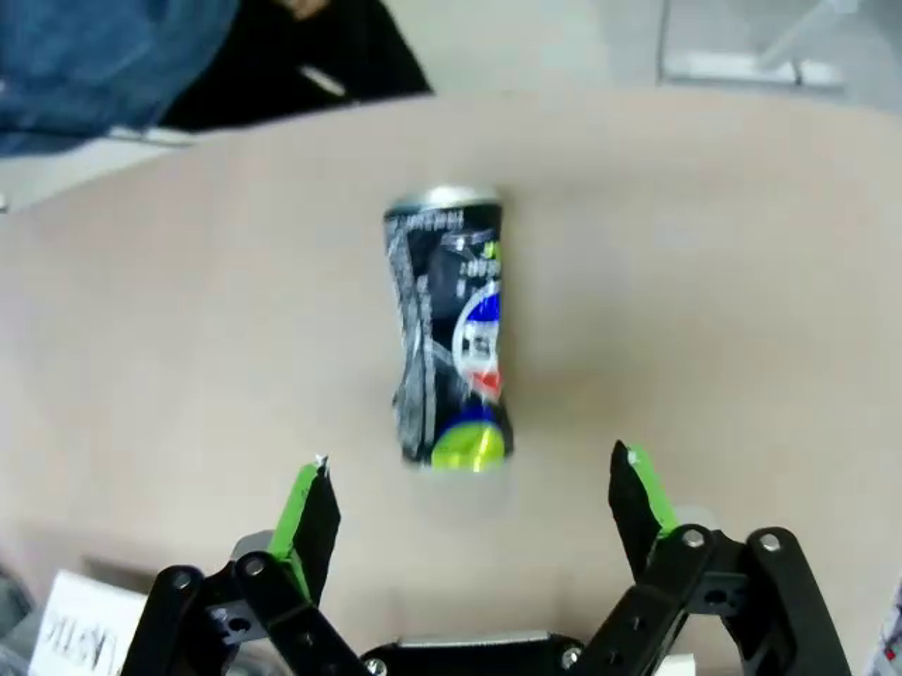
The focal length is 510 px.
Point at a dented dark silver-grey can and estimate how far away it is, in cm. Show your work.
Location: (450, 341)
Opposite edges: (441, 188), (455, 467)
Size in pixels = sqrt((455 - 441)^2 + (467 - 188)^2) = 279 px
Real size: about 11.1 cm
Distance from the camera = focal length * real size / size in pixels = 510 * 11.1 / 279 = 20.3 cm
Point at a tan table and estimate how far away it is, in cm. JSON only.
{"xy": [733, 282], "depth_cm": 21.7}
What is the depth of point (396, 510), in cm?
26.3
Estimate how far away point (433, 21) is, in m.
1.04
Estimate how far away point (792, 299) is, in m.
0.21
